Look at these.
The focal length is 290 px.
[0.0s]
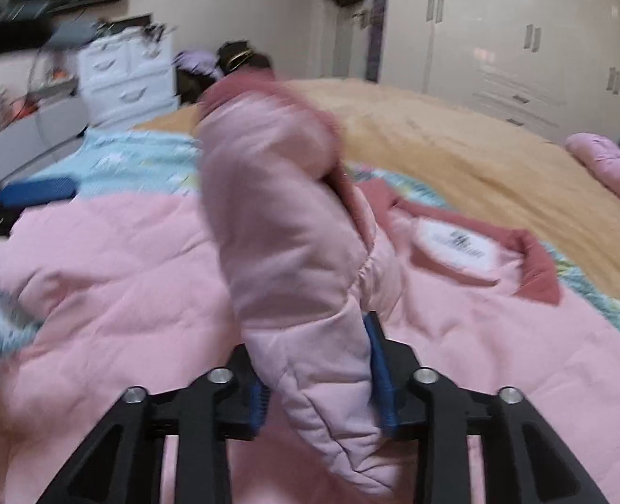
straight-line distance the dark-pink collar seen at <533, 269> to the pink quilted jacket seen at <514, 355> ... 127mm
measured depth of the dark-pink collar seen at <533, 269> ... 206mm
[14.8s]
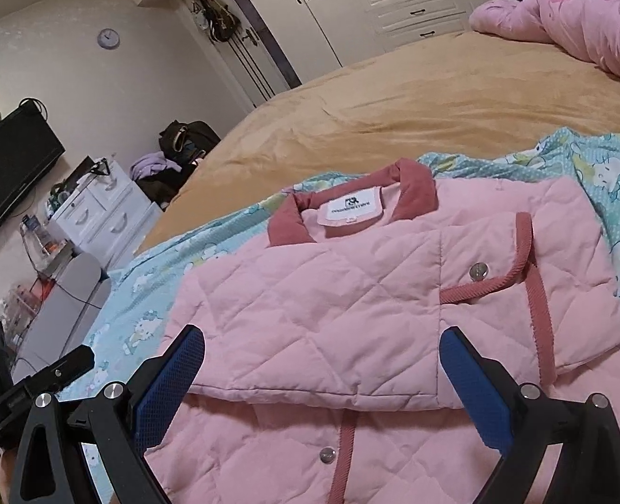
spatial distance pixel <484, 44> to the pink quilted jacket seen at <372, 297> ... 1219mm
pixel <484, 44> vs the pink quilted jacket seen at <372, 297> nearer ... the pink quilted jacket seen at <372, 297>
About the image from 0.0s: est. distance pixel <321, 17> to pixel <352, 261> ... 3378mm
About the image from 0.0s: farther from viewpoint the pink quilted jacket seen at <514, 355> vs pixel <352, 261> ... the pink quilted jacket seen at <514, 355>
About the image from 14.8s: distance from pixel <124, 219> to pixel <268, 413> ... 1597mm
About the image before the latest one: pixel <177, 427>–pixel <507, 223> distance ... 416mm
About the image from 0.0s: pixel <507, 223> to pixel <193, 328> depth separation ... 154mm
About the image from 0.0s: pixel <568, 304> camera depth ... 190mm
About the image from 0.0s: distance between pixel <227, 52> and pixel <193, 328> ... 2185mm
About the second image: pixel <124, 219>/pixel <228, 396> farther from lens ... pixel <124, 219>
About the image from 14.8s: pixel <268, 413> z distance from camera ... 243mm
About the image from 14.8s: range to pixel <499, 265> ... 166mm
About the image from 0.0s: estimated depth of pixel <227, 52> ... 1685mm
